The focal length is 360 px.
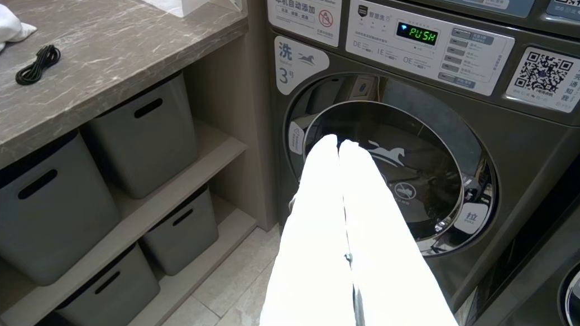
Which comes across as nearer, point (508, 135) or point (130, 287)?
point (508, 135)

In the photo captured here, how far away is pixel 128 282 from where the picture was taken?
1063 mm

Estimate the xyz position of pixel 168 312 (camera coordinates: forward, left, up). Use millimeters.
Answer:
(1204, 402, -494)

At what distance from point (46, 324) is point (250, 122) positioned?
2.884 feet

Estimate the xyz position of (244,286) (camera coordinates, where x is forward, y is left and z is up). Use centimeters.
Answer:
(130.1, 16.5, -44.0)

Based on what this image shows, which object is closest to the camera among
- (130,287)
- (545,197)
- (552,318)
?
(545,197)

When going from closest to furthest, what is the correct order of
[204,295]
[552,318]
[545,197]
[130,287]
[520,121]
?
[520,121] → [545,197] → [552,318] → [130,287] → [204,295]

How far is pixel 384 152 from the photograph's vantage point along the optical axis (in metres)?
0.850

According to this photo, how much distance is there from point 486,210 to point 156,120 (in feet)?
2.572

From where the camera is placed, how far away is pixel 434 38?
0.608m

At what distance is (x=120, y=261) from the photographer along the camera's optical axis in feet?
3.277

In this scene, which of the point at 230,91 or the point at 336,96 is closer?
the point at 336,96

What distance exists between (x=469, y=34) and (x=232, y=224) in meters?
1.102

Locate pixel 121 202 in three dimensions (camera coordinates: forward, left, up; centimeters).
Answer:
(97.9, 44.5, -10.4)

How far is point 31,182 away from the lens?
2.261ft

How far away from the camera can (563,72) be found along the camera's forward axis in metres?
0.536

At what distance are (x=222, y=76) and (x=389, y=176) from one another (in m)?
0.528

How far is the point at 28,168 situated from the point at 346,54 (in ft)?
2.062

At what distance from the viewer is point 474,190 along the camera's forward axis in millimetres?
758

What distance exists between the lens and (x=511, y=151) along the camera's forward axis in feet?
2.159

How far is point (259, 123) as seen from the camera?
106.9 cm

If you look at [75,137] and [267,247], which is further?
[267,247]

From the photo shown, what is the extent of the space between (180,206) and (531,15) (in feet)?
3.225
